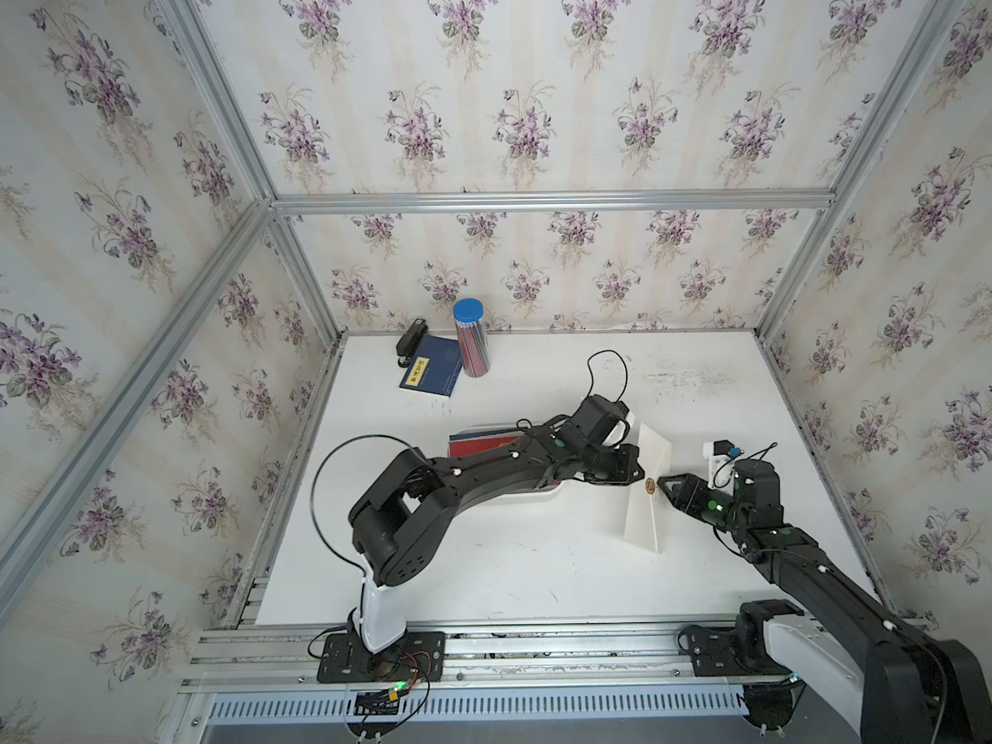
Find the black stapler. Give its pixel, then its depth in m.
(408, 343), 1.146 m
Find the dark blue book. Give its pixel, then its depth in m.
(436, 363), 1.154 m
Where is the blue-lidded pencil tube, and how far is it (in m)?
(469, 315), 0.997 m
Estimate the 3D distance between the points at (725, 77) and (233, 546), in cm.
127.4
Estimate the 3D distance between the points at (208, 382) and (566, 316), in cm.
82.1
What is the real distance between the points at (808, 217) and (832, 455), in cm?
54.0
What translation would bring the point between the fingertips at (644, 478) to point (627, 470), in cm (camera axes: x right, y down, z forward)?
-5.1, -3.4, -9.1
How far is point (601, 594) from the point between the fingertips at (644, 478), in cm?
22.2
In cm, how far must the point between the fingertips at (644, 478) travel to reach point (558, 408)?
29.7
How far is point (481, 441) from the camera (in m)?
0.932
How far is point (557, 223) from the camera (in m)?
1.047
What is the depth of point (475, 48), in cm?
78.6
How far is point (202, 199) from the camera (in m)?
0.791
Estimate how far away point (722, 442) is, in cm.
80.9
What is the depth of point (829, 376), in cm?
103.4
